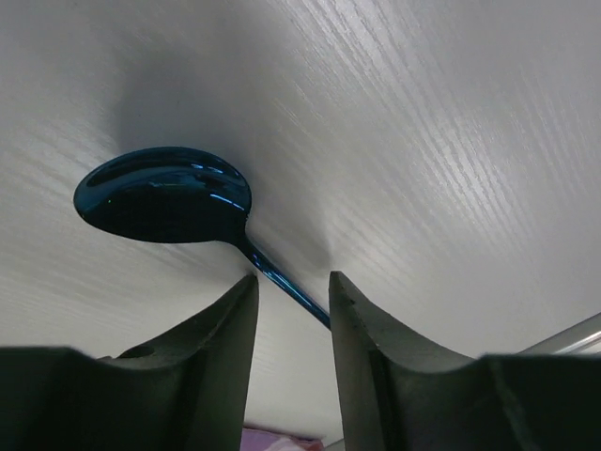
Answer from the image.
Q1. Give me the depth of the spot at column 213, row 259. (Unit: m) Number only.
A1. 0.135

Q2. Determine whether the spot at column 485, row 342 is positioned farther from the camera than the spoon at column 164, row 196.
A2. yes

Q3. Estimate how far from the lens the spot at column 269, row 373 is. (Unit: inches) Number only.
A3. 7.9

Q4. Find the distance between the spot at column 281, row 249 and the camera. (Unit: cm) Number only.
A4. 13.8

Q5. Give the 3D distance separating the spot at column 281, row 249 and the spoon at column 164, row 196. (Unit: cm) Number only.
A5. 5.3

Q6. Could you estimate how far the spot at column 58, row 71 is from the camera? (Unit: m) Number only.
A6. 0.085

